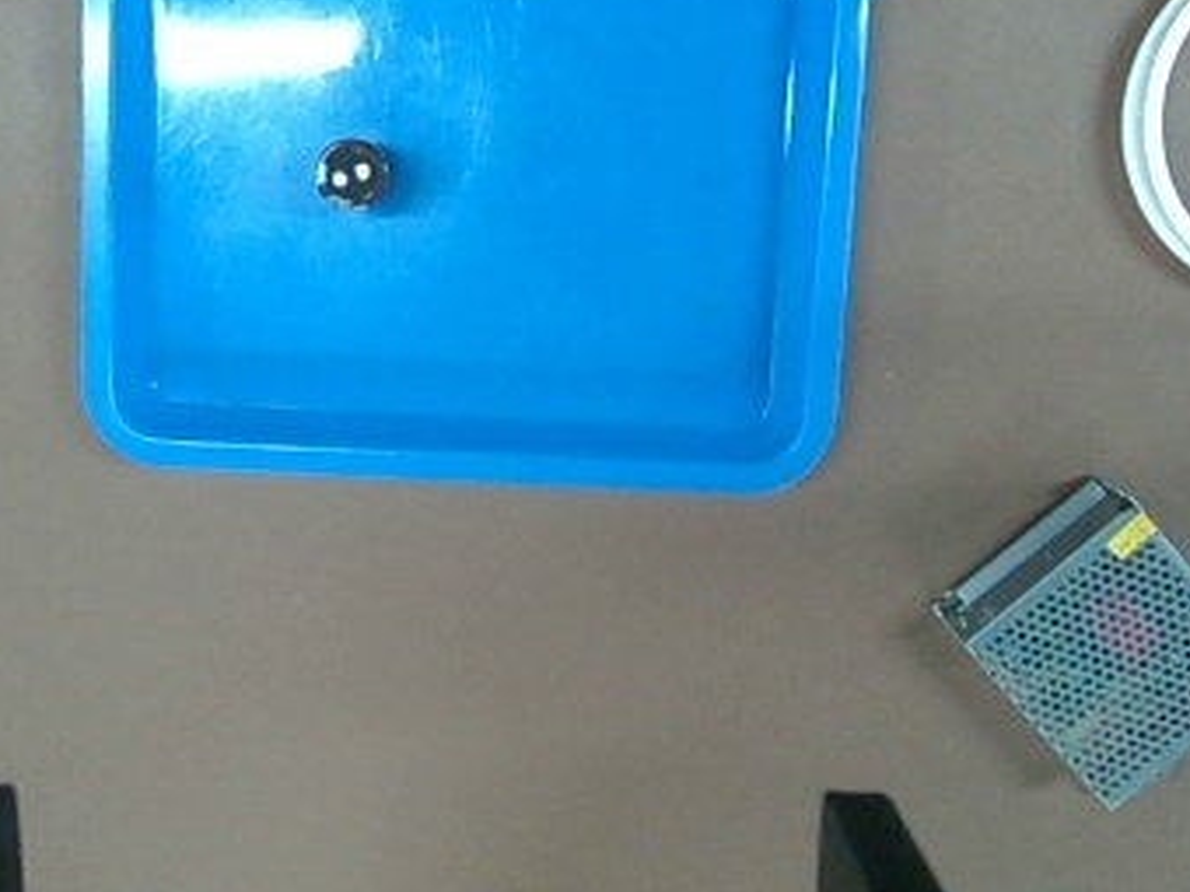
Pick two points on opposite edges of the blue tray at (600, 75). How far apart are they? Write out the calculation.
True span ≈ 33.1 cm
Edges: (86, 155), (852, 189)
Apparent span = √((852 − 86)² + (189 − 155)²) = 767 px
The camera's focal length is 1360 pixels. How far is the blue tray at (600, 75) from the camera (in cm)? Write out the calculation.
Depth = focal length × true span ÷ apparent span = 1360 × 33.1 ÷ 767 = 58.7 cm
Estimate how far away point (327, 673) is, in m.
0.649
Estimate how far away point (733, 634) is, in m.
0.648
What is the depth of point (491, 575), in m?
0.642
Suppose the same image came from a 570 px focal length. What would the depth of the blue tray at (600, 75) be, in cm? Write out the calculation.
Depth = focal length × true span ÷ apparent span = 570 × 33.1 ÷ 767 = 24.6 cm
